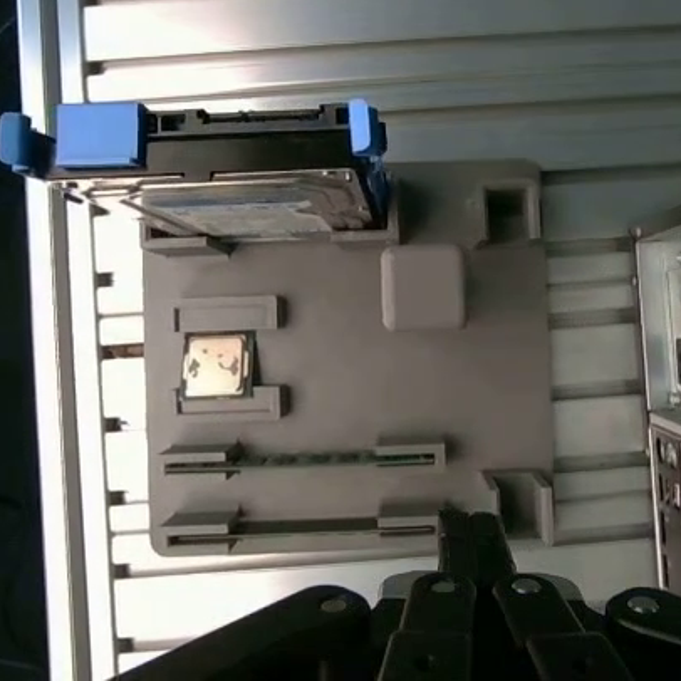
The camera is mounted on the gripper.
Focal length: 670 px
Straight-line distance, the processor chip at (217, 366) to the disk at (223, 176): 161 mm.
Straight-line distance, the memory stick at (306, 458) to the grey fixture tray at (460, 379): 91 mm.
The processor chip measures 34 mm across.
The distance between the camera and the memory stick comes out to 345 mm.
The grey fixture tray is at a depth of 360 mm.
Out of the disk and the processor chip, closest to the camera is the disk.
